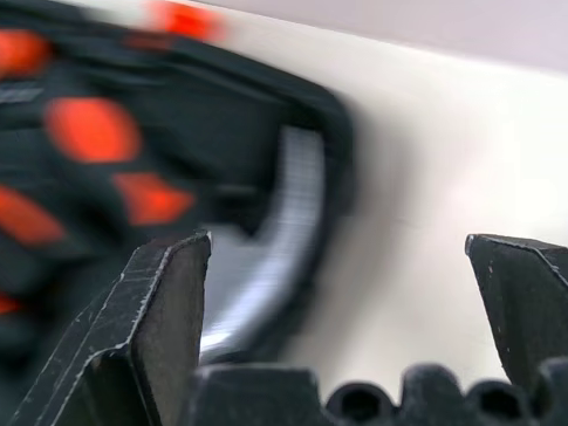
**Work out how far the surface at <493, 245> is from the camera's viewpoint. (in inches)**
3.4 inches.

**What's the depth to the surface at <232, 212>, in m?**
0.166 meters.

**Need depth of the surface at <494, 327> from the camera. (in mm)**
90 millimeters.

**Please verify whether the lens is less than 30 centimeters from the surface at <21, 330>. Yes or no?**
Yes.

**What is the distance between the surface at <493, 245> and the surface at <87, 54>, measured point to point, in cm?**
20.2 centimeters.

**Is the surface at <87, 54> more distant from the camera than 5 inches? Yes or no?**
Yes.

